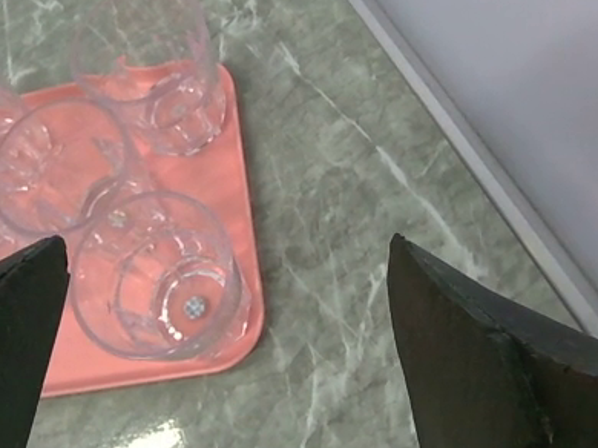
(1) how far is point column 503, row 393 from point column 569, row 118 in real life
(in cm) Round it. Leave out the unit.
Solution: 26
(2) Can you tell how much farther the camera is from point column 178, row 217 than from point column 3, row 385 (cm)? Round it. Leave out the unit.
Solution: 28
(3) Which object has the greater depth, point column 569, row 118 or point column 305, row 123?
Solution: point column 305, row 123
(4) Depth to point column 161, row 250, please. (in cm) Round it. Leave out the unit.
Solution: 39
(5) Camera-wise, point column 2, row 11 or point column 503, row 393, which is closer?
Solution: point column 503, row 393
